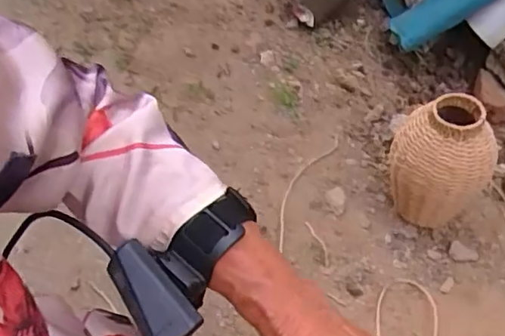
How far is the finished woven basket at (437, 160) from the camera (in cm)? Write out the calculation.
Edge pixels: (443, 94), (443, 225)
Actual size ≈ 23.1 cm
Apparent size = 225 − 94 = 131 px
Focal length ≈ 570 px
Distance = focal length × actual size / apparent size = 570 × 23.1 / 131 = 100.5 cm
